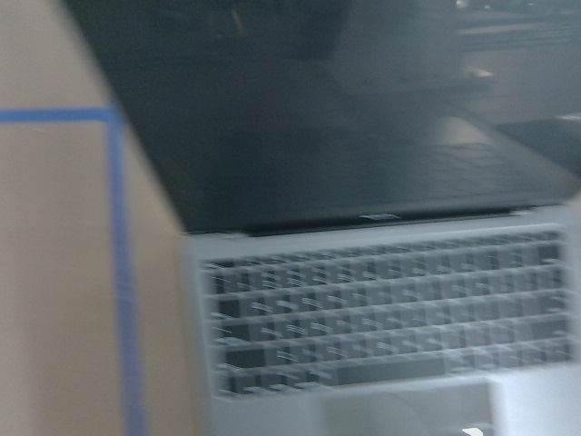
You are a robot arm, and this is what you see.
[INFO] point (158,412) range from camera: 31 cm
[INFO] further back: point (155,64) or point (48,409): Point (48,409)
[INFO] camera range to point (134,133): 20 cm
[INFO] more distant: point (273,404) or point (294,22): Point (273,404)
[INFO] point (320,232) z-depth: 32 cm
